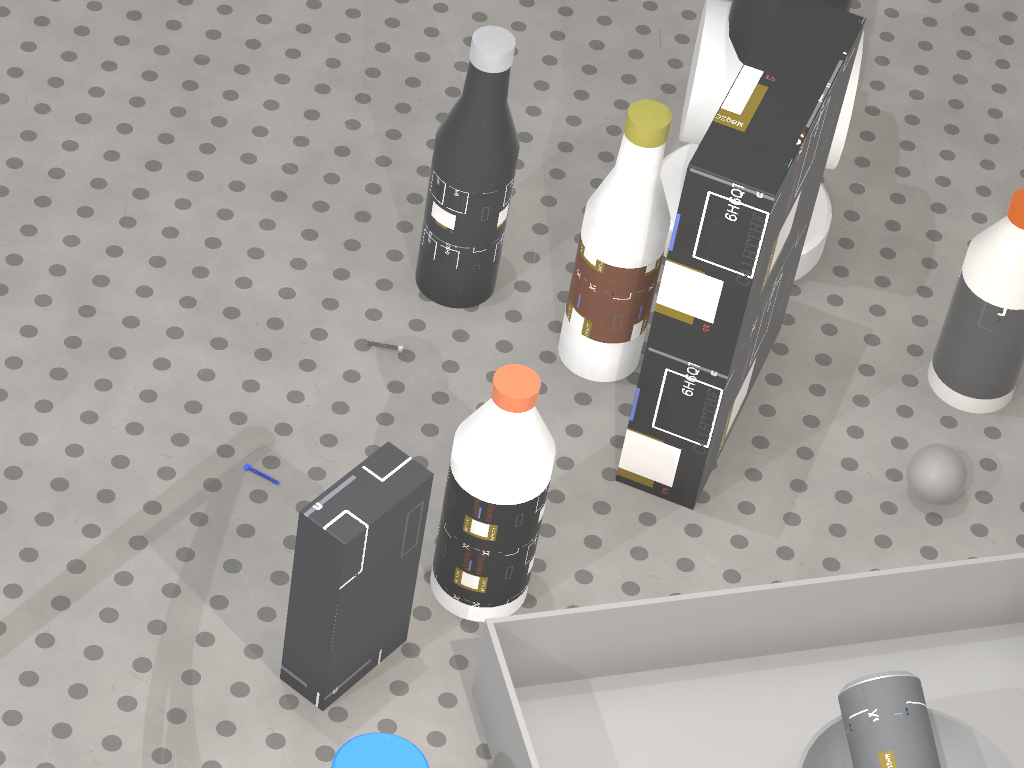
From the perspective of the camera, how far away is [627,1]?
245.3 centimetres

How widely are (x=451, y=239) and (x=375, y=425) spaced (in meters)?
0.149

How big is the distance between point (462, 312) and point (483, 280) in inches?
1.17

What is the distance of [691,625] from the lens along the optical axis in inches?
76.40

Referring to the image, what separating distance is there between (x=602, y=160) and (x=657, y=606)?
0.509 meters

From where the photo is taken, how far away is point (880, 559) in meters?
2.064

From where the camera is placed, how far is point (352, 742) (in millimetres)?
1748

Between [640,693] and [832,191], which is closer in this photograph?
[640,693]

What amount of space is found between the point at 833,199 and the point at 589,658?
1.758 feet

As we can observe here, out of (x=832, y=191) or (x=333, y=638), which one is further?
(x=832, y=191)

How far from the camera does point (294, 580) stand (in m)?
1.851

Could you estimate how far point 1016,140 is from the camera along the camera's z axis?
239.5cm

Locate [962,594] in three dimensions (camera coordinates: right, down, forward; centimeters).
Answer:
(30.2, 14.1, 199.4)

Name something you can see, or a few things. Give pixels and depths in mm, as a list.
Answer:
- box (737,247): 1897 mm

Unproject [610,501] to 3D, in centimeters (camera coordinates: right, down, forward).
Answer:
(6.8, 8.2, 206.9)

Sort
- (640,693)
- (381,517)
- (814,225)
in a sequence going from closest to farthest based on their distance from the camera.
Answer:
(381,517) < (640,693) < (814,225)

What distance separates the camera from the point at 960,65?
8.044 ft

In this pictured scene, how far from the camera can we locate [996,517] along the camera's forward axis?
6.909ft
